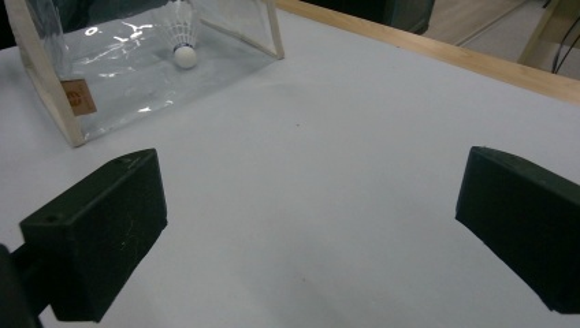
[INFO] real length of the brown label: 3 centimeters
[INFO] the white feathered shuttlecock depth estimate: 45 centimeters
